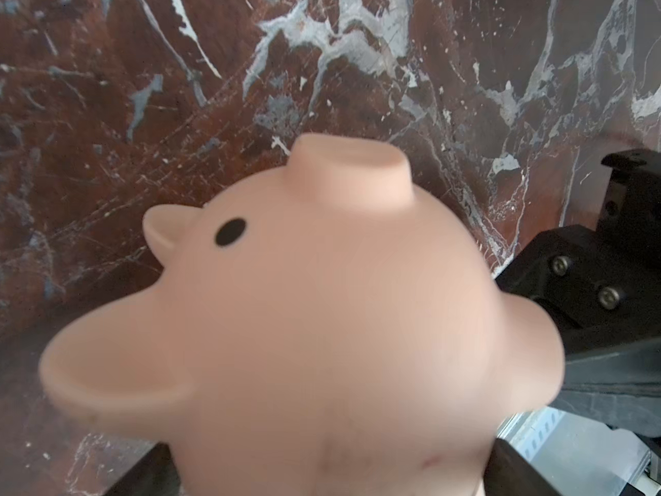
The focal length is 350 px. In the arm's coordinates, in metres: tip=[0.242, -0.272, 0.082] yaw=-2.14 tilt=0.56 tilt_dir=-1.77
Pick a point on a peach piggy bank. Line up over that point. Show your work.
Peach piggy bank: at (327, 357)
Where the gripper would land: (331, 458)
Offset right in the picture ≈ -0.012 m
Offset up in the picture ≈ 0.042 m
Picture right, in the arm's axes = (cos(yaw), sin(yaw)) = (cos(-2.14), sin(-2.14)) = (-0.539, -0.842)
Picture up, in the arm's axes = (-sin(yaw), cos(yaw)) = (0.842, -0.539)
Move = offset right · picture right + offset up · picture up = -0.012 · (-0.539, -0.842) + 0.042 · (0.842, -0.539) = (0.042, -0.013) m
Target = tip + move = (0.242, -0.272) + (0.042, -0.013) = (0.284, -0.285) m
Distance to move = √(0.042² + (-0.013)²) = 0.044 m
Already lined up (within 0.02 m)? 0.044 ≥ 0.02, so no
